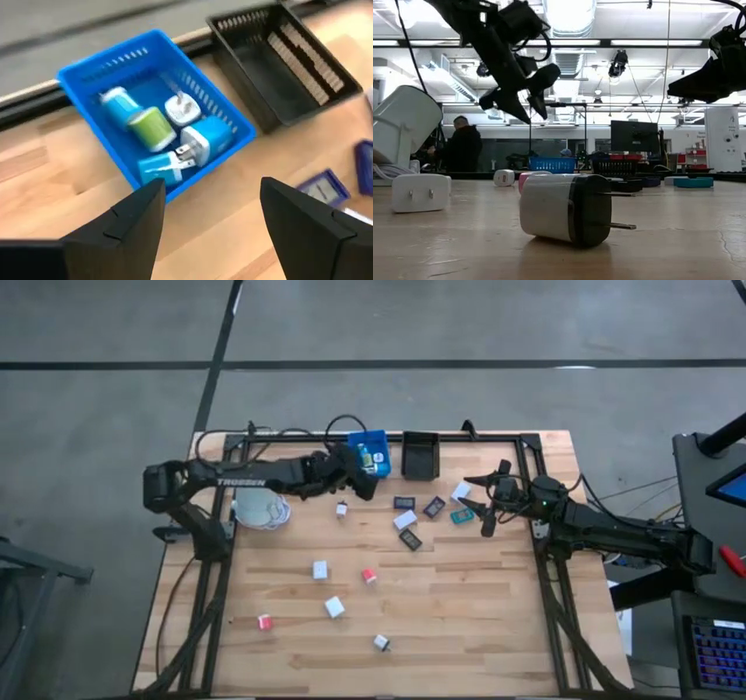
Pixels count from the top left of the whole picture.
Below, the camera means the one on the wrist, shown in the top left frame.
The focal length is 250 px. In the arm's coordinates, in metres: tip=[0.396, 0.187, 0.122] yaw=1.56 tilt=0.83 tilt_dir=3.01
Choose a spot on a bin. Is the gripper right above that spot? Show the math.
Bin: at (151, 83)
Spot straight below the gripper: (185, 230)
Gap right in the image ≈ -0.043 m
Gap up in the image ≈ 0.160 m
Image right, in the arm's axes = (cos(yaw), sin(yaw)) = (cos(1.56), sin(1.56)) = (0.011, 1.000)
Image up, in the arm's axes = (-sin(yaw), cos(yaw)) = (-1.000, 0.011)
Move = gap right × image right + gap up × image up = -0.043 × (0.011, 1.000) + 0.160 × (-1.000, 0.011) = (-0.160, -0.041) m
Goal = tip + move = (0.396, 0.187) + (-0.160, -0.041) = (0.236, 0.146) m
Length of the move = √((-0.160)² + (-0.041)²) = 0.165 m
Lined up (within 0.02 m)? 0.165 ≥ 0.02, so no
